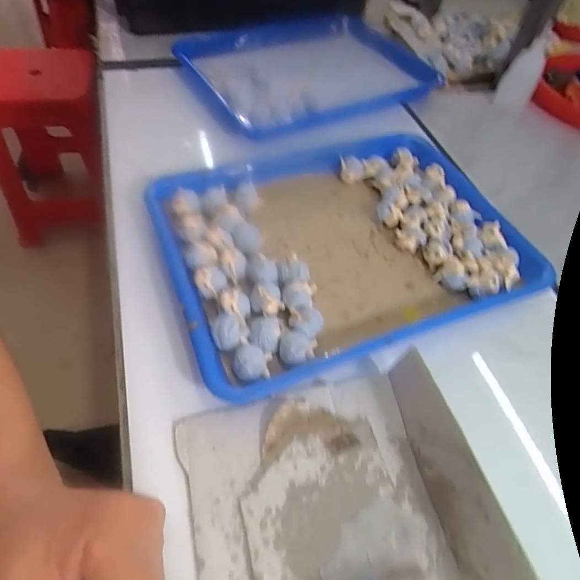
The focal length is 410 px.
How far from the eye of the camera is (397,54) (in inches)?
25.83

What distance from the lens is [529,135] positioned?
0.587 metres

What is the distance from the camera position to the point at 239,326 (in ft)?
1.043

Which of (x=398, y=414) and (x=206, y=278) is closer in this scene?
(x=398, y=414)

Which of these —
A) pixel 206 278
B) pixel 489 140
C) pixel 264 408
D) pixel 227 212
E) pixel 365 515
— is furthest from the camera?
pixel 489 140

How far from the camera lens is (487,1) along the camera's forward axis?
0.932m

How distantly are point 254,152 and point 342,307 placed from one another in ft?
0.729

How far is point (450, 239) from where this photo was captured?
0.417m

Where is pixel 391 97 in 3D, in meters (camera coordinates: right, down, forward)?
(0.143, -0.271, 0.576)

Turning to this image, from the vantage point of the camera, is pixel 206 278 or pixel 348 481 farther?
pixel 206 278

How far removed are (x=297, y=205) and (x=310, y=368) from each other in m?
0.204

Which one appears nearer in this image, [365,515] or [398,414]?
[365,515]

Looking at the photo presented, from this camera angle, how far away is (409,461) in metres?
0.290

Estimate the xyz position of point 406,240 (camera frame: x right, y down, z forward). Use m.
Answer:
(0.115, -0.049, 0.403)

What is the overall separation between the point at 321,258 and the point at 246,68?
33.4 cm

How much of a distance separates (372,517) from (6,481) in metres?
0.209

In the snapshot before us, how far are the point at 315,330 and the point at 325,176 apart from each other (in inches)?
8.53

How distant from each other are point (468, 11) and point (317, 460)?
43.62 inches

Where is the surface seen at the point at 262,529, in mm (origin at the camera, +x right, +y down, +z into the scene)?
(-17, 148, 252)

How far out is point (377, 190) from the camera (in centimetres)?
45.8

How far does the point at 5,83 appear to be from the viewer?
1.133m

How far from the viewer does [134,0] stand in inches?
32.00

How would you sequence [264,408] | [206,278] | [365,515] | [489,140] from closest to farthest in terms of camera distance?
[365,515]
[264,408]
[206,278]
[489,140]
